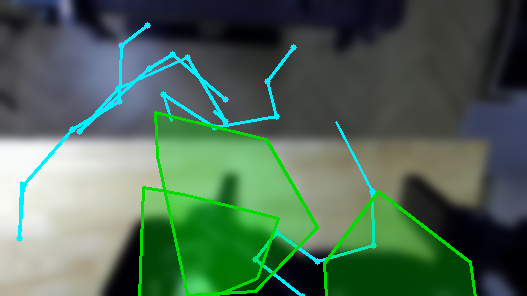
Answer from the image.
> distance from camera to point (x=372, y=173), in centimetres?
about 74.0 cm
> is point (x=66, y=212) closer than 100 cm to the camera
yes
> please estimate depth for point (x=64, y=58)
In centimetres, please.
about 116.0 cm
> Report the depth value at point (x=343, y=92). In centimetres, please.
about 149.6 cm
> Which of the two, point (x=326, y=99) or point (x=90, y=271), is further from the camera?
point (x=326, y=99)
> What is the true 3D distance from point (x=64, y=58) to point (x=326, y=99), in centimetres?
about 112.2 cm
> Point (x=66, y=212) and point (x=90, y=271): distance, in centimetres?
about 13.6 cm
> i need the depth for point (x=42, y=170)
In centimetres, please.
about 56.2 cm
